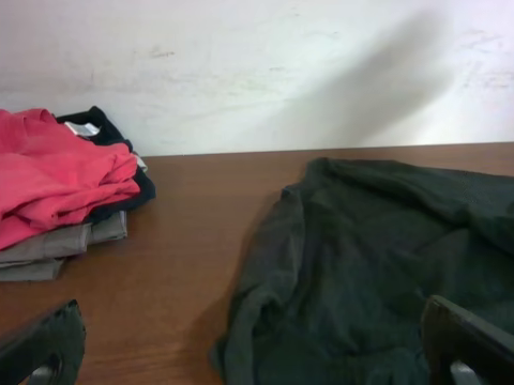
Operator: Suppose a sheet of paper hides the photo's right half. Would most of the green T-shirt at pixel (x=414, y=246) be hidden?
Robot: Yes.
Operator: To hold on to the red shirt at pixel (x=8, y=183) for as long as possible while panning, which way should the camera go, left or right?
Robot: Left.
